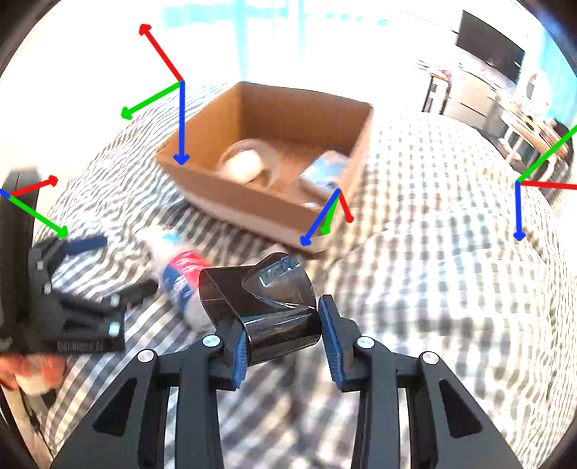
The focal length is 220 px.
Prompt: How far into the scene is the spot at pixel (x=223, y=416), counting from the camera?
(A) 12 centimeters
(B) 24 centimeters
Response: A

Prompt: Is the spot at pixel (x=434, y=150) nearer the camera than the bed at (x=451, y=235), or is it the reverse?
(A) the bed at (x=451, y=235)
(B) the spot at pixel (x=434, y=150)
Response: A

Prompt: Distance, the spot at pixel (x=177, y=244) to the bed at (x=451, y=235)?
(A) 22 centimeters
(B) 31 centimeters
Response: B

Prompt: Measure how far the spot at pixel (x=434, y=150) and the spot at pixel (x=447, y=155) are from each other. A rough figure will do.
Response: 2 centimeters

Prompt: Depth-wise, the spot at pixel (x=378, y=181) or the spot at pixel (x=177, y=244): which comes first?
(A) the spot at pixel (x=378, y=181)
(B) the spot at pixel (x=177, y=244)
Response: B

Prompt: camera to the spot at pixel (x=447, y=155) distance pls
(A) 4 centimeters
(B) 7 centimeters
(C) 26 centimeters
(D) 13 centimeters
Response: C

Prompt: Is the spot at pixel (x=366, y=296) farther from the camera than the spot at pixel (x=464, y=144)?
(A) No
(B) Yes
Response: A

